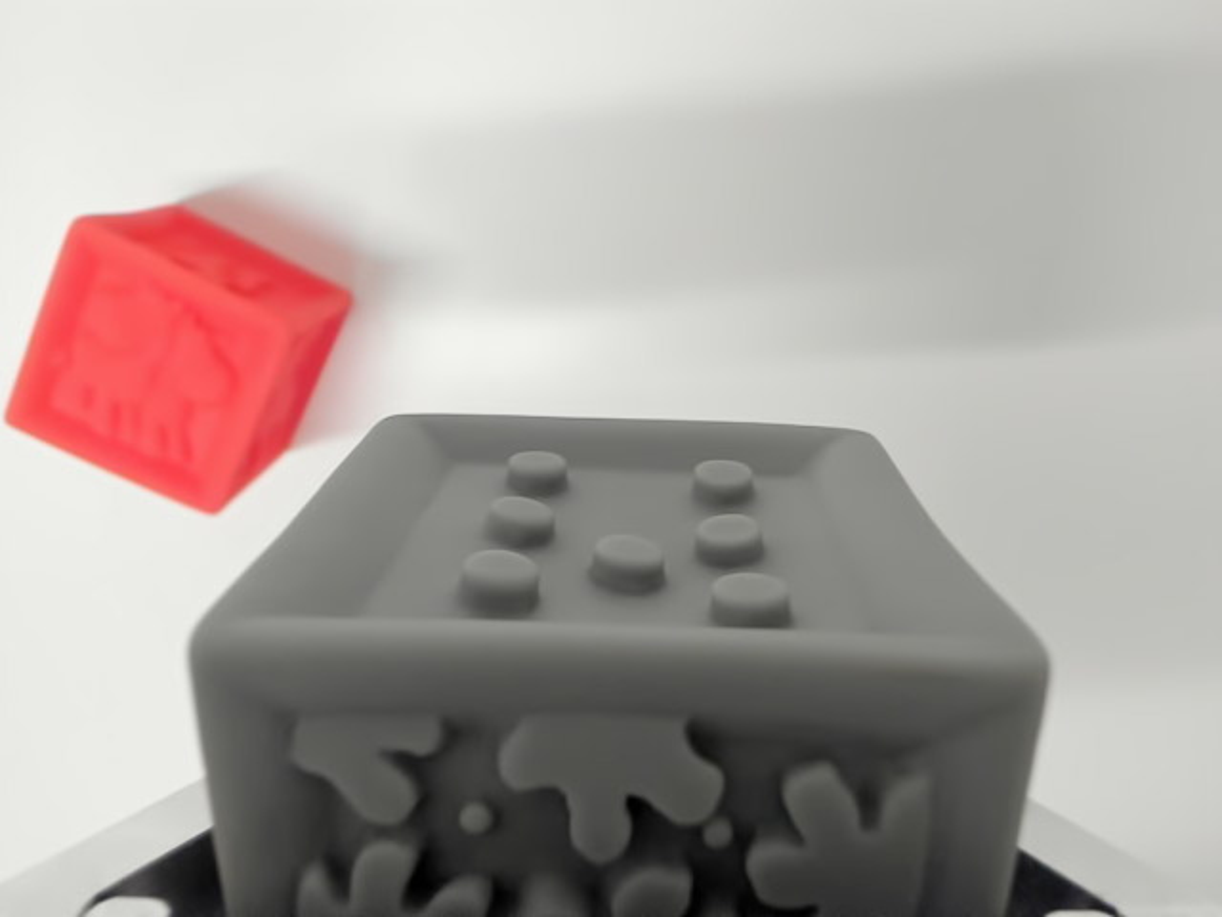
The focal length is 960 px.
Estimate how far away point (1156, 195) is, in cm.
26.3
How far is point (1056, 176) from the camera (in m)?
0.26
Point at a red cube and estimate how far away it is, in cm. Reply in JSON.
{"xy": [180, 342], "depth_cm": 22.9}
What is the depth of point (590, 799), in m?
0.07
